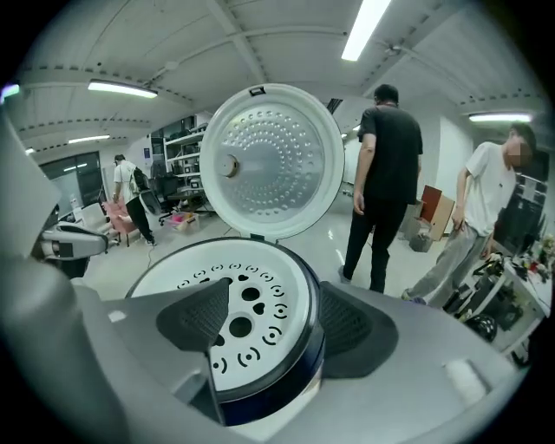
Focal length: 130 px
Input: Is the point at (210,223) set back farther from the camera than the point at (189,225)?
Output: Yes
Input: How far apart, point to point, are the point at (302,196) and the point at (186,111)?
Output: Around 418.9 cm
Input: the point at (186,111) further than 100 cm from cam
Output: Yes
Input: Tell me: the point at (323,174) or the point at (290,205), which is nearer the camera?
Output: The point at (323,174)
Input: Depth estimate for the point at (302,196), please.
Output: Around 20.6 cm
